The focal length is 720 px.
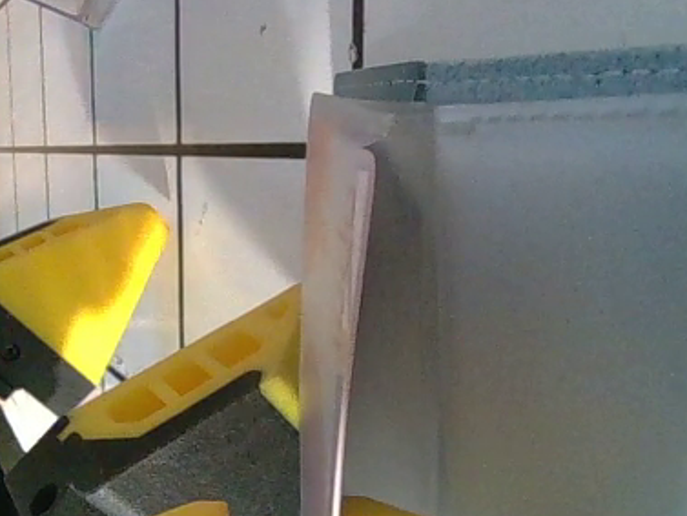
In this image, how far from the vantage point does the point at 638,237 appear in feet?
0.314

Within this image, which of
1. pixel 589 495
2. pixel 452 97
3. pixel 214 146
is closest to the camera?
pixel 589 495

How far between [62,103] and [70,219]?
0.498 ft

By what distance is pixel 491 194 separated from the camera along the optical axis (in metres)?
0.110

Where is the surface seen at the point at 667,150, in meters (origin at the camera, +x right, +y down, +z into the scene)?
(0.040, -0.013, 0.094)

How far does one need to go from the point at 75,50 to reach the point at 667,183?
0.305m

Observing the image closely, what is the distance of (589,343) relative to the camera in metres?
0.101

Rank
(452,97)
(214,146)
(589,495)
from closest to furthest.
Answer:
1. (589,495)
2. (452,97)
3. (214,146)

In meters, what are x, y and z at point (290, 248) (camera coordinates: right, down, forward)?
(-0.014, -0.002, 0.184)

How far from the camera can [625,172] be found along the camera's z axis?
0.097m

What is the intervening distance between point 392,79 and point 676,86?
0.059m

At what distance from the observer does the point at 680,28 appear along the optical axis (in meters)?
0.100

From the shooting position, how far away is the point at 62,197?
0.373 meters

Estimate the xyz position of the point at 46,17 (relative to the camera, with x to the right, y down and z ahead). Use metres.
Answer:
(-0.160, -0.130, 0.374)

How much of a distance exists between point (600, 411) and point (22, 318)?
18.1 cm

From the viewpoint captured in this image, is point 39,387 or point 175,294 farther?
point 175,294

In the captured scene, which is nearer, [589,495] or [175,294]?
[589,495]

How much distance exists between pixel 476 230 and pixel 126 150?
0.206 m

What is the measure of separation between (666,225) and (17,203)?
0.473 metres

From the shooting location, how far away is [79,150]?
33.9 cm

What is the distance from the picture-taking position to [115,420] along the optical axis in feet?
0.423

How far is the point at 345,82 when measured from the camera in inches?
6.26

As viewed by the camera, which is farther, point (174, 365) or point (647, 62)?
point (174, 365)
